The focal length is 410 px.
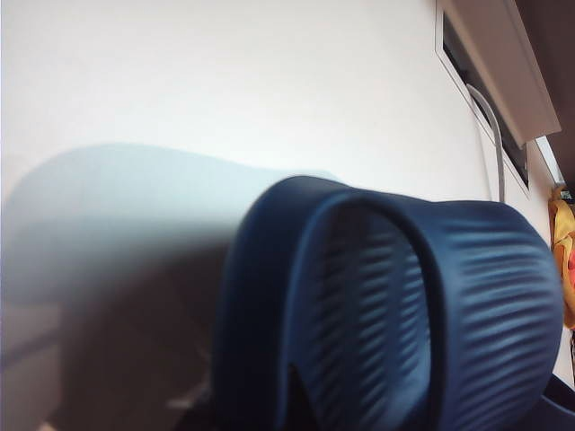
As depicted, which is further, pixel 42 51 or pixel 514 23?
pixel 514 23

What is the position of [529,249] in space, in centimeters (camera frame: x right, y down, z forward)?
(6.6, 0.9, 11.6)

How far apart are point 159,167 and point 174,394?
78 millimetres

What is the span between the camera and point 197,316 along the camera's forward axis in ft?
0.489

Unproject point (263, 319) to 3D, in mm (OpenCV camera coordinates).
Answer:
(-7, 22, 86)

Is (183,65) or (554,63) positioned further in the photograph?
(554,63)

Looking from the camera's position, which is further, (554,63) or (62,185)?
(554,63)

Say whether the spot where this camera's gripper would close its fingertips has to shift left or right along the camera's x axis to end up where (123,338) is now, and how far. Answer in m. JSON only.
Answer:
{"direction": "left", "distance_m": 0.044}

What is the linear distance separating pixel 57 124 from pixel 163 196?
0.039 meters

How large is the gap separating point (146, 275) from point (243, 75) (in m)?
0.098

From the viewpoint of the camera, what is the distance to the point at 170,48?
153mm

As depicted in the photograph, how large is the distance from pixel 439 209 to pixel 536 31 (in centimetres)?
53.9

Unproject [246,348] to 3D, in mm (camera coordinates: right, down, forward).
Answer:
(-10, 28, 86)

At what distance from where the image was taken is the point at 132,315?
13.0 centimetres

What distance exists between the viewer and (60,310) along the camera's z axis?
11.5 cm

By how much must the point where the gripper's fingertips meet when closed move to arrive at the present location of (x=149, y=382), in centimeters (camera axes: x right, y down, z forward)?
(-3.8, 1.5, 3.7)

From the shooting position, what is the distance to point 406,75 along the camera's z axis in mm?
328

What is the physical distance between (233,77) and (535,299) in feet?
0.460

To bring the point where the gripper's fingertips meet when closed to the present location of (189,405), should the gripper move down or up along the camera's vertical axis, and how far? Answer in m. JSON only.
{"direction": "down", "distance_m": 0.028}

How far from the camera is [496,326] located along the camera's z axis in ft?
0.335

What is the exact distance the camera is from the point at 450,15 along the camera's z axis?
0.449 m

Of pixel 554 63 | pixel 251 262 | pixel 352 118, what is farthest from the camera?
pixel 554 63

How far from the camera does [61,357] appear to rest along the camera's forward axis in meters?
0.113

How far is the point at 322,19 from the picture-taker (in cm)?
23.9

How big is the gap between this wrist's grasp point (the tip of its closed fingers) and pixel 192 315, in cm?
6.0

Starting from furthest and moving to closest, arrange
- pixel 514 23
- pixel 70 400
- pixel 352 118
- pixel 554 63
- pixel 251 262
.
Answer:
pixel 554 63 > pixel 514 23 > pixel 352 118 > pixel 70 400 > pixel 251 262

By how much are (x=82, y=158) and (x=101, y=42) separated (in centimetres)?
4.0
